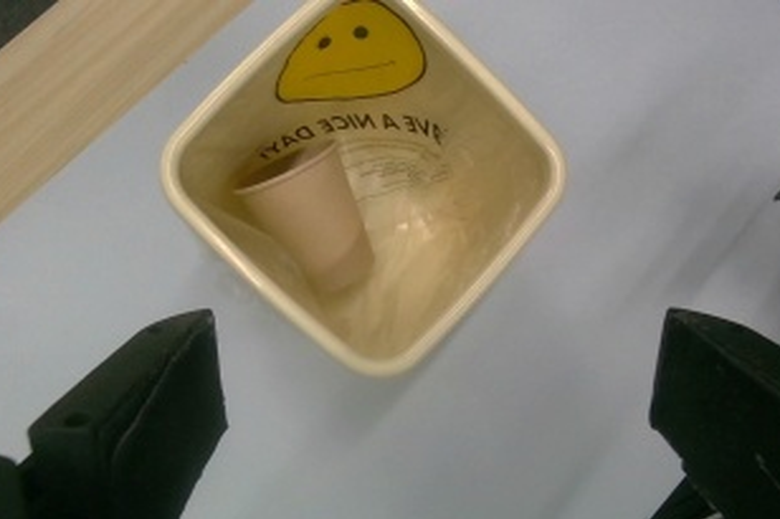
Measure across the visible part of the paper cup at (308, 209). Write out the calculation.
Physical span ≈ 10.2 cm
Opposite edges: (281, 157), (350, 290)
Apparent span = sqrt((350 - 281)^2 + (290 - 157)^2) = 150 px
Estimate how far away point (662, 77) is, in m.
0.45
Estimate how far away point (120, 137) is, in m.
0.39
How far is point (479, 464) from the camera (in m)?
0.41
